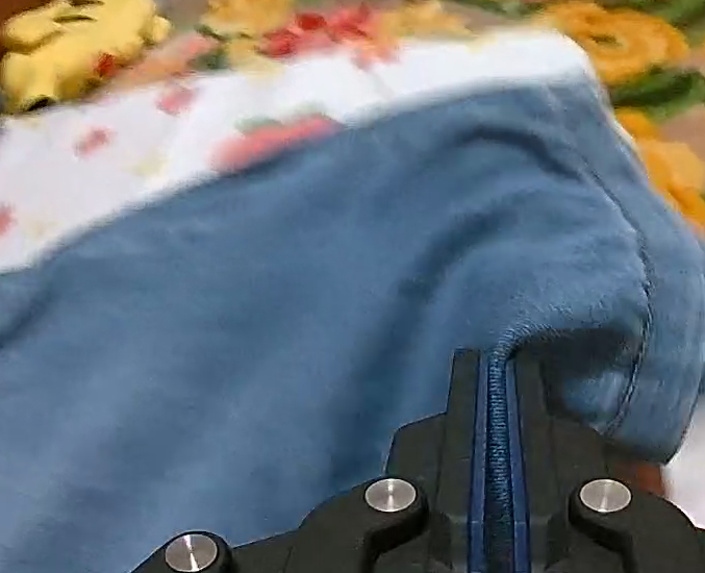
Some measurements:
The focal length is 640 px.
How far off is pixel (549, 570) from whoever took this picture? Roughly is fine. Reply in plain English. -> In this image, the depth of pixel (549, 570) is roughly 7 cm.
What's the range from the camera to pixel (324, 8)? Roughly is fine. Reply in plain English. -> The range from the camera to pixel (324, 8) is 98 cm.
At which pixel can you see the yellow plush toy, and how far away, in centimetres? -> (80, 38), 97 cm
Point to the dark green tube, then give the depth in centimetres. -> I can't find the dark green tube in this picture.
